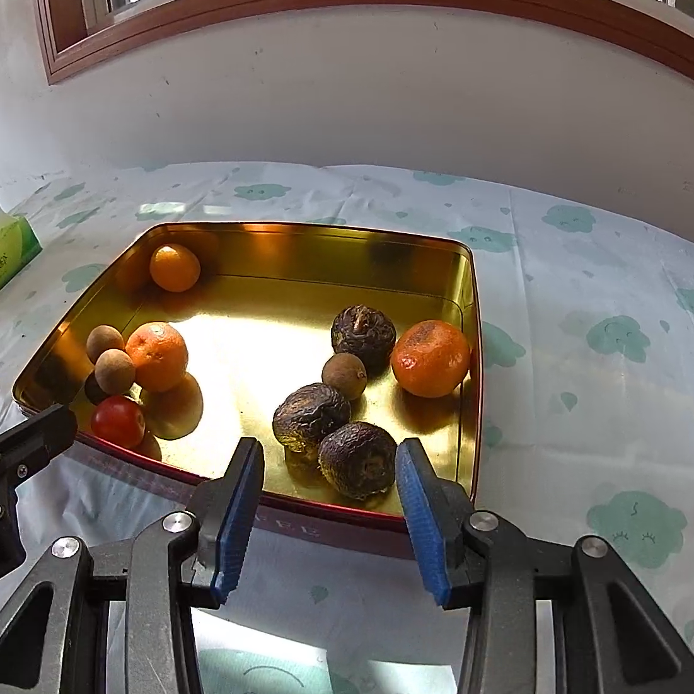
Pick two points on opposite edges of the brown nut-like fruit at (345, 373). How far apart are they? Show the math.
Physical span ≈ 2.3 cm
Opposite edges: (327, 361), (365, 386)
Apparent span = √((365 − 327)² + (386 − 361)²) = 45 px
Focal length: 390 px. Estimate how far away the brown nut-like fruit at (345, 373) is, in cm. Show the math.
Distance from the camera = focal length × physical span ÷ apparent span = 390 × 2.3 ÷ 45 = 19.9 cm
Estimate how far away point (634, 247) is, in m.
0.309
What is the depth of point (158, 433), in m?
0.200
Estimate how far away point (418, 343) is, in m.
0.192
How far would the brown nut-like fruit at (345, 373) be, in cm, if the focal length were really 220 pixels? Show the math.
Distance from the camera = focal length × physical span ÷ apparent span = 220 × 2.3 ÷ 45 = 11.2 cm
